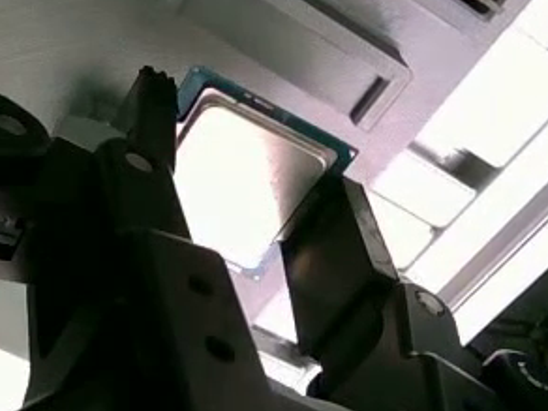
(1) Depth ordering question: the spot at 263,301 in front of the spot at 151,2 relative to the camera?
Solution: No
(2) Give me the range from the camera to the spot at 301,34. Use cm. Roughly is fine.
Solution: 17 centimeters
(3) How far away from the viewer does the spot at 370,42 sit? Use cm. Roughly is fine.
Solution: 17 centimeters
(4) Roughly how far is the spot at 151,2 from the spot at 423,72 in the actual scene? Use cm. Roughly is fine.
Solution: 7 centimeters
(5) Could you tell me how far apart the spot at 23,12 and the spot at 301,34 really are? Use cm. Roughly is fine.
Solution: 6 centimeters
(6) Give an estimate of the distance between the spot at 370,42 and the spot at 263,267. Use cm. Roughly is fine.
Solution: 6 centimeters
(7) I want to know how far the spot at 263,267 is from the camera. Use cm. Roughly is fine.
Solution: 17 centimeters
